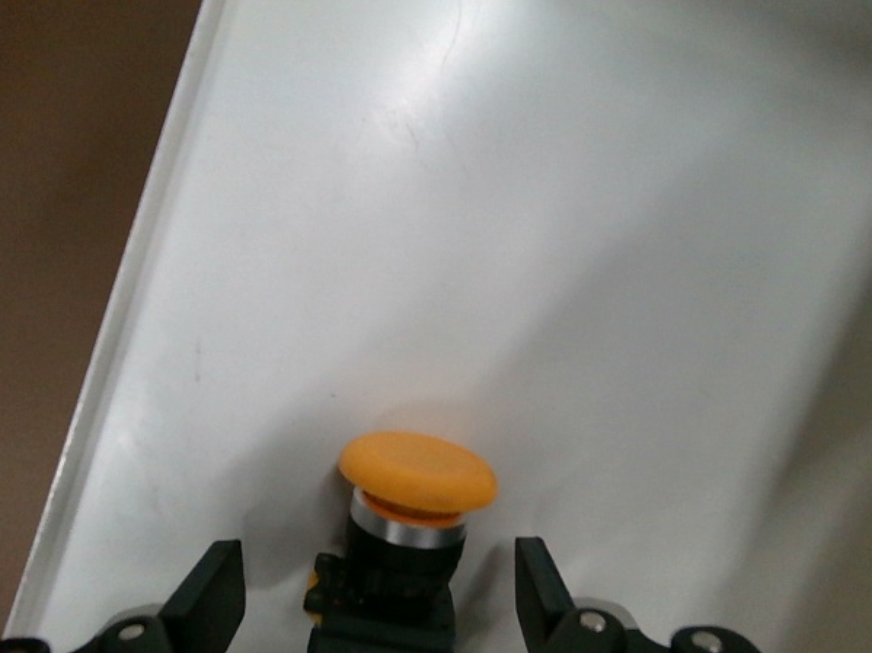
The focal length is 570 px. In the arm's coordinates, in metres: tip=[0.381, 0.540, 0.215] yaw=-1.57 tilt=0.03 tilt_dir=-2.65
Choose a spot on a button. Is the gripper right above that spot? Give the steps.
Button: at (415, 512)
Going straight down, the gripper lands at: (378, 556)
Error right in the picture ≈ 0.011 m
Error up in the picture ≈ 0.027 m
Picture right, in the arm's axes = (cos(yaw), sin(yaw)) = (cos(-1.57), sin(-1.57)) = (0.001, -1.000)
Picture up, in the arm's axes = (-sin(yaw), cos(yaw)) = (1.000, 0.001)
Move = error right × picture right + error up × picture up = 0.011 × (0.001, -1.000) + 0.027 × (1.000, 0.001) = (0.027, -0.011) m
Target = tip + move = (0.381, 0.540) + (0.027, -0.011) = (0.408, 0.529) m
Distance to move = √(0.027² + (-0.011)²) = 0.029 m
Lined up (within 0.02 m)? 0.029 ≥ 0.02, so no
